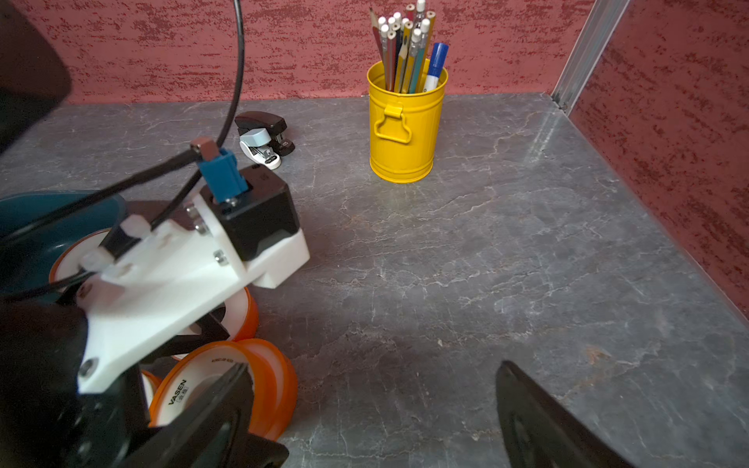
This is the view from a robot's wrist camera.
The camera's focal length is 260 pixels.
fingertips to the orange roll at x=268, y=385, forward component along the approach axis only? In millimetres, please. 54 mm
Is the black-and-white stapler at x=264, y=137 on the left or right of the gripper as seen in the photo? Left
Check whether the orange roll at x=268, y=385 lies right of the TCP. No
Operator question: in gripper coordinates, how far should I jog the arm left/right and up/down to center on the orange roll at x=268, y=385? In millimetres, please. Left: 71 mm, down: 82 mm
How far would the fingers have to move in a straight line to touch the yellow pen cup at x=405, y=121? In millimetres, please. 256 mm
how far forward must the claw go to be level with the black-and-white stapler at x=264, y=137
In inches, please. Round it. 12 in
